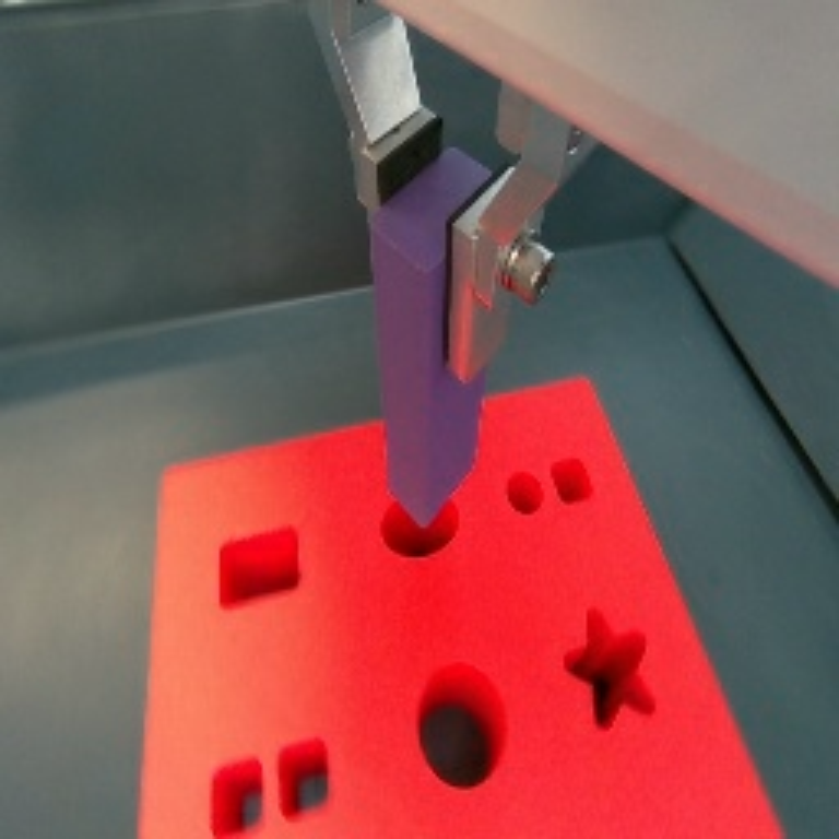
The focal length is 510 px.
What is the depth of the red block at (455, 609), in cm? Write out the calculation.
Real size: about 23.2 cm
Edges: (155, 609), (686, 609)
Size in pixels = 686 - 155 = 531 px
Distance from the camera = focal length * real size / size in pixels = 510 * 23.2 / 531 = 22.3 cm
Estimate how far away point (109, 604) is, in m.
0.270
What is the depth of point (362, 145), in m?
0.125
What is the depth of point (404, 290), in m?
0.129
